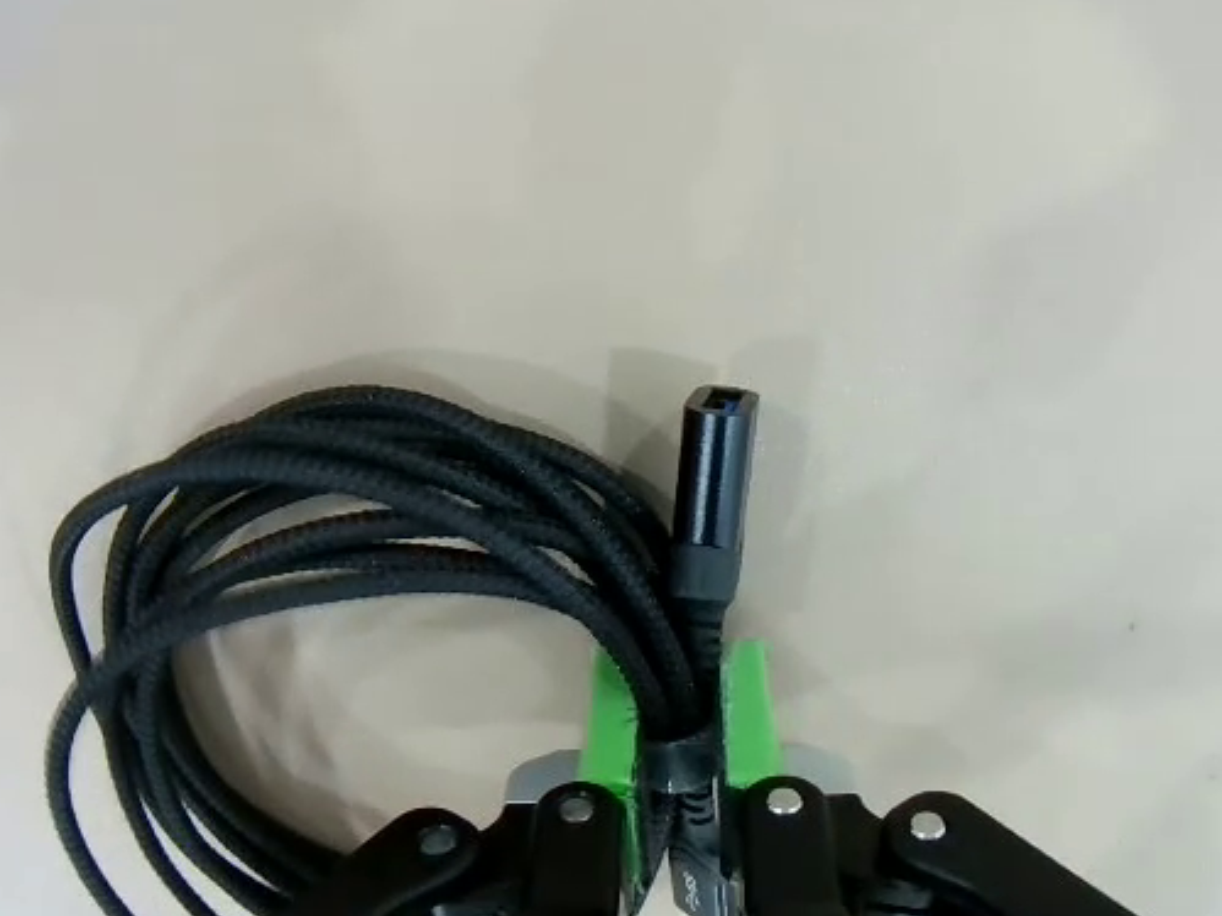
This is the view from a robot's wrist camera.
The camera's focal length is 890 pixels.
* **the plug_width:** 0.010 metres
* **the plug tip-to-tip length:** 0.038 metres
* **straight-line distance the table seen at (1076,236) to the plug seen at (711,459):** 0.081 metres
